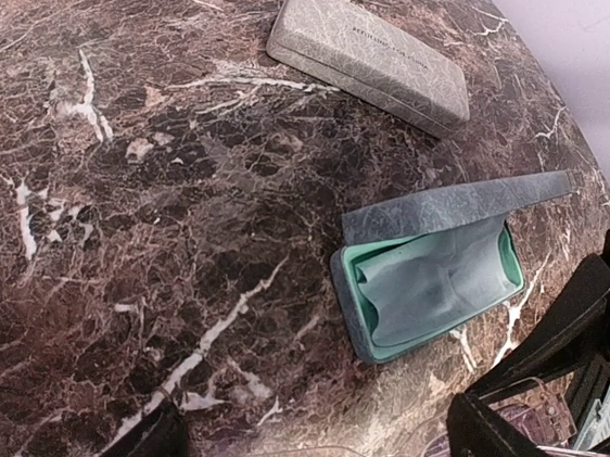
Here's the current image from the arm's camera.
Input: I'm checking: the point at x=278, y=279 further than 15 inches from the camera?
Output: no
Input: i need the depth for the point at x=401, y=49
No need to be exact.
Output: ~10 inches
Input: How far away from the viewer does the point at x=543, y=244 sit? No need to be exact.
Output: ~12 inches
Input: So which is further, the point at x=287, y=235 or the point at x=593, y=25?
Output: the point at x=593, y=25
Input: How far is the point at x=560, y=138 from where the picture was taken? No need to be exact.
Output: ~16 inches
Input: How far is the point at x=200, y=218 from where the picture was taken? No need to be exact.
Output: ~7 inches
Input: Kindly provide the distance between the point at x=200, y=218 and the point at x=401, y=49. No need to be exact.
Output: ~8 inches
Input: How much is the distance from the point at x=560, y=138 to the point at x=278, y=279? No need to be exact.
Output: ~18 inches
